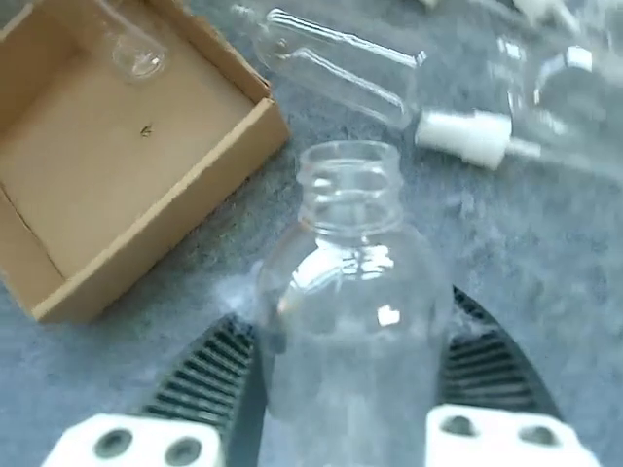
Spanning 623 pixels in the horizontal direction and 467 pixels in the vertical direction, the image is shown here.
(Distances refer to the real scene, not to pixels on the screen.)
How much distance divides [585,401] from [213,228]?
0.642 feet

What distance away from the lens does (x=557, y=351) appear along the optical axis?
0.197 metres

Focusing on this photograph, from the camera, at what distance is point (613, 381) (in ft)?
0.627

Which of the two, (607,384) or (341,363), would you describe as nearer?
(341,363)

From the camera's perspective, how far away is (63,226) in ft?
0.847

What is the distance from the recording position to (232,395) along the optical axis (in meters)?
0.091

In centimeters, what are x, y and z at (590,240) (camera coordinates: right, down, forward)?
(12.9, 0.3, 20.4)

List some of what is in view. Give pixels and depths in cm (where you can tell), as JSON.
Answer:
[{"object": "clear bottle", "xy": [352, 303]}, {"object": "cardboard box", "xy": [186, 186], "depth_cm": 20.3}]

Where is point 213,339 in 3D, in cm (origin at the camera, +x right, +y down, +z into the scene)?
(-2.3, 2.5, 10.6)

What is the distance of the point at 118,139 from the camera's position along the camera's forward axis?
26.3cm

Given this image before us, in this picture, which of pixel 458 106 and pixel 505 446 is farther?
pixel 458 106

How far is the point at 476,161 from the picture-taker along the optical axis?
21.2 centimetres

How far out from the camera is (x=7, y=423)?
23.8 cm

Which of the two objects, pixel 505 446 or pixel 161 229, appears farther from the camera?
pixel 161 229

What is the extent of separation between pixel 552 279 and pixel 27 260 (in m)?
0.274

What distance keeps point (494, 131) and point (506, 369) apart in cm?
14.3

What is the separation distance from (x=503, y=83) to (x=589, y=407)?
0.518 ft

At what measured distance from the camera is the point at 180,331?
0.232m
